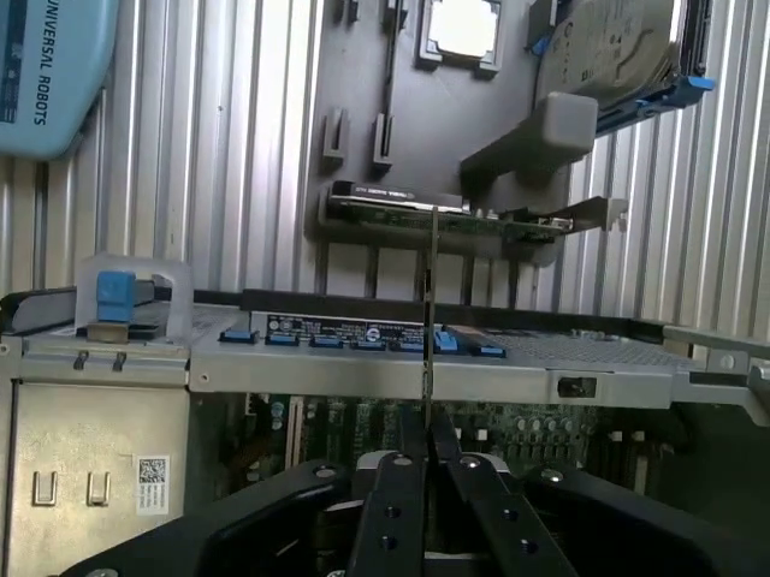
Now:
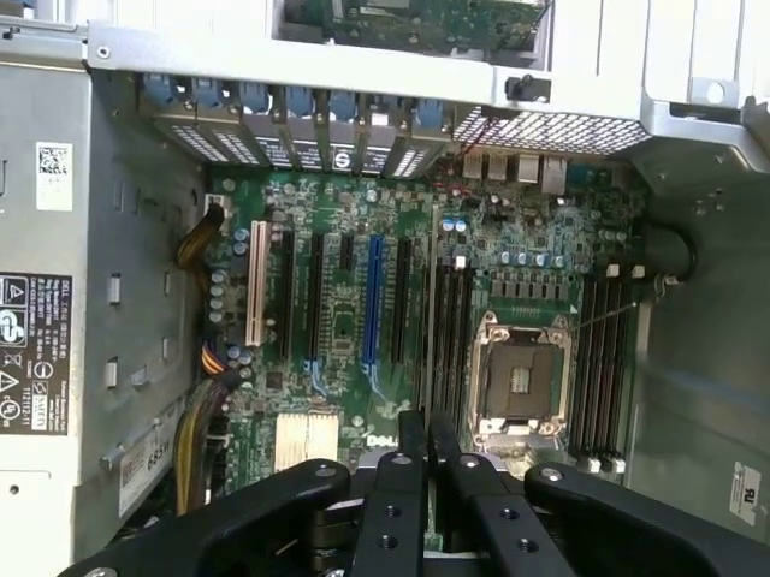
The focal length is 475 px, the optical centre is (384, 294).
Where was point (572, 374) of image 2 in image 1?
hidden
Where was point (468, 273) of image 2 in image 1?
[488, 443]
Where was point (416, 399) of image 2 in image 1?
hidden
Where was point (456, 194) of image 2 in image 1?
hidden
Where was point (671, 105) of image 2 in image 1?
[691, 374]
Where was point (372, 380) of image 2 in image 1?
hidden
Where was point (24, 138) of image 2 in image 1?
[126, 452]
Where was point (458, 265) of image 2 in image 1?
[480, 437]
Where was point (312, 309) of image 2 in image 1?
hidden
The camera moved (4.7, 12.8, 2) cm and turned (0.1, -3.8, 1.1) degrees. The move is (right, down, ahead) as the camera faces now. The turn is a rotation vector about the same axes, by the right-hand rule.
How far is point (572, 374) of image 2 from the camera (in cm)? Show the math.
Match in image 1: hidden, so can't triangulate
Estimated depth ~ 36.3 cm
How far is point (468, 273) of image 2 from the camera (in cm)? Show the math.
Match in image 1: (488, 443)
Lens distortion: small
Without the rotation = (488, 443) rotated by (-0.1, 3.8, -1.1) degrees = (525, 444)
Parallax in y = 444 - 273 = 171 px
Pixels from centre = 444 - 294 = 150 px
Depth = (focal length * move down - pixels from centre * move ahead) / parallax = (475 * 12.8 - 150 * 2) / 171 = (6080 - 300) / 171 = 5780 / 171 = 33.8 cm
